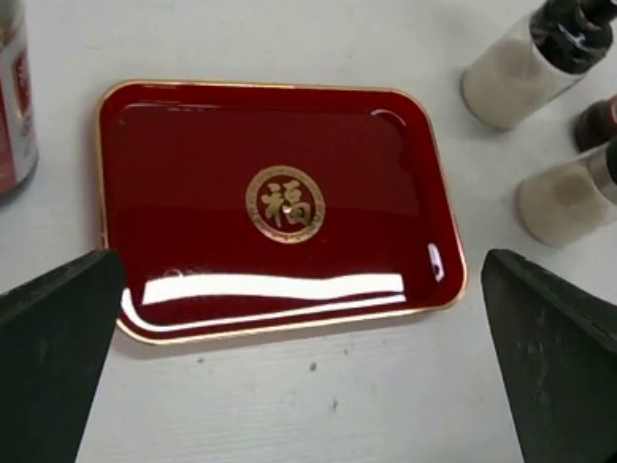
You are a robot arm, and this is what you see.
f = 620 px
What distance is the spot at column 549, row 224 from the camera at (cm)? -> 46.8 centimeters
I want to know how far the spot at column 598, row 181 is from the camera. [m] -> 0.418 meters
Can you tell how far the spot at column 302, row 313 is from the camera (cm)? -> 39.7 centimeters
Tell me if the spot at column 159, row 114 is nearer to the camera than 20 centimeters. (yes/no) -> no
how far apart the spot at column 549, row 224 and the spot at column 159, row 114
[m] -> 0.298 meters
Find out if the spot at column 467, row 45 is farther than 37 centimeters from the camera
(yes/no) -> yes
